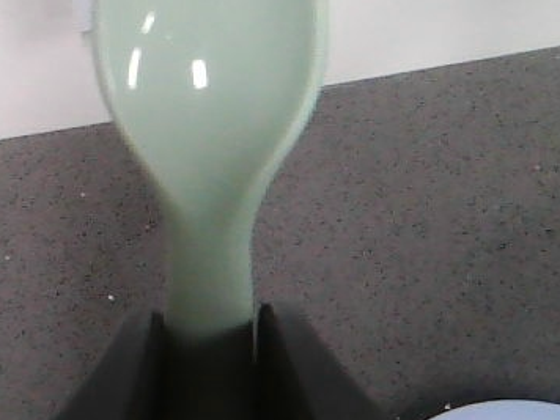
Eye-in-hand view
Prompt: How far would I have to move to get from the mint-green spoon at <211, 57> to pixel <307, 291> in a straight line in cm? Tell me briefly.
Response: About 41.4 centimeters.

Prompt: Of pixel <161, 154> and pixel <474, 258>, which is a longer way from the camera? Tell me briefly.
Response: The more distant is pixel <474, 258>.

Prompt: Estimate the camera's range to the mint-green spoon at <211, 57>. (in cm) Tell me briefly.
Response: The camera is 11.2 centimeters from the mint-green spoon at <211, 57>.

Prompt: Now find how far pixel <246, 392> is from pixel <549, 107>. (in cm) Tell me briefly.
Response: Just about 57.2 centimeters.

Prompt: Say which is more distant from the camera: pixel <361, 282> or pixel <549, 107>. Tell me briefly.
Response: I think pixel <549, 107>.

